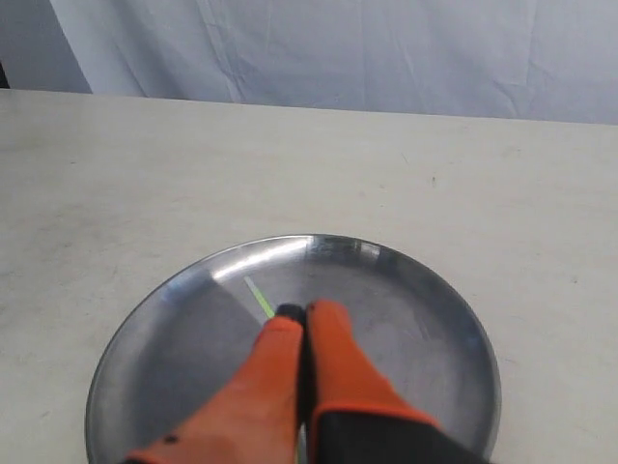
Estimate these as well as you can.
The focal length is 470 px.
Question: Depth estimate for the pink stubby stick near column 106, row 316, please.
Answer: not found

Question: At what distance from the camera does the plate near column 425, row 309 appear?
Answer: 0.350 metres

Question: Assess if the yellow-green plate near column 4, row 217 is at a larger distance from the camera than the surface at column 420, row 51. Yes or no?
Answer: can't see any yellow-green plate

